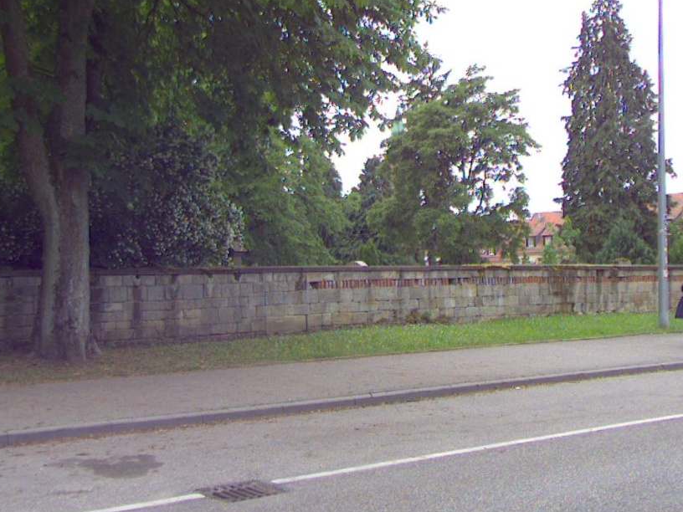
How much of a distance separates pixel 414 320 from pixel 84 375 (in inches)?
334

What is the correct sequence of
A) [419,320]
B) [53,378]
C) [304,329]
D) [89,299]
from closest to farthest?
[53,378]
[89,299]
[304,329]
[419,320]

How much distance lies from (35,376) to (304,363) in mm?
3709

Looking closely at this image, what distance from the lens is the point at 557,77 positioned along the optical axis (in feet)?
194

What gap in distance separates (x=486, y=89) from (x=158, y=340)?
45.1 metres

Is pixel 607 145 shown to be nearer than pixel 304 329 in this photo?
No

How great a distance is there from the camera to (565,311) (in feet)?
68.1

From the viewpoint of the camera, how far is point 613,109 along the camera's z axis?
55.8m

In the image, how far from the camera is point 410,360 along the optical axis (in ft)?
40.1

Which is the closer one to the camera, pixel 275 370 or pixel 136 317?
pixel 275 370

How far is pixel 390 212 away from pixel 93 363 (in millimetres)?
48366

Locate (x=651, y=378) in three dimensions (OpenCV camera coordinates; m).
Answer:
(4.16, 1.59, 11.46)

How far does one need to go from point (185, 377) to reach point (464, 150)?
5322 centimetres

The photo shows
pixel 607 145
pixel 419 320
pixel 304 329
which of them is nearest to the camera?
pixel 304 329

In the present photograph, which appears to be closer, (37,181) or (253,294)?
(37,181)

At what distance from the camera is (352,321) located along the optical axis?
17083 millimetres

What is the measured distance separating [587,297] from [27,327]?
50.7ft

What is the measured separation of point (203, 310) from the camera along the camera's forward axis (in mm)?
15433

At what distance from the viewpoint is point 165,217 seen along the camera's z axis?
14981 millimetres

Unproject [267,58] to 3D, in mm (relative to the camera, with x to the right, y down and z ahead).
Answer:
(-1353, -3451, 14880)

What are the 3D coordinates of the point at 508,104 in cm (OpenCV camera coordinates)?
(1121, -982, 5633)

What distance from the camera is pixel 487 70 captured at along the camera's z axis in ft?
184

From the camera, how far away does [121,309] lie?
14.5 m
